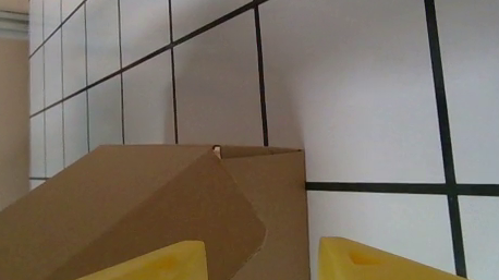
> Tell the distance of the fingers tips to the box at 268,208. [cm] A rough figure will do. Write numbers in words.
eleven centimetres
